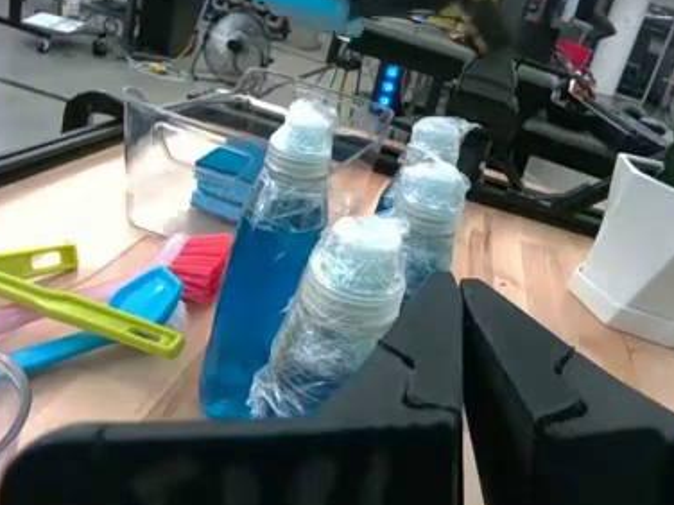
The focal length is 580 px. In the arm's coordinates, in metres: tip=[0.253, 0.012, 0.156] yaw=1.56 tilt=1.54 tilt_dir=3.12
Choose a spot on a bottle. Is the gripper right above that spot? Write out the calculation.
Bottle: pixel (285, 206)
Where the gripper would land: below the image
Gap right in the image: about -0.056 m
Gap up in the image: about 0.168 m
Image right, in the arm's axes = (cos(yaw), sin(yaw)) = (cos(1.56), sin(1.56)) = (0.011, 1.000)
Image up, in the arm's axes = (-sin(yaw), cos(yaw)) = (-1.000, 0.011)
Move = gap right * image right + gap up * image up = -0.056 * (0.011, 1.000) + 0.168 * (-1.000, 0.011) = (-0.169, -0.054) m
Target = tip + move = (0.253, 0.012) + (-0.169, -0.054) = (0.084, -0.042) m
Distance to move = sqrt((-0.169)^2 + (-0.054)^2) = 0.177 m
Lined up (within 0.02 m)? 0.177 >= 0.02, so no
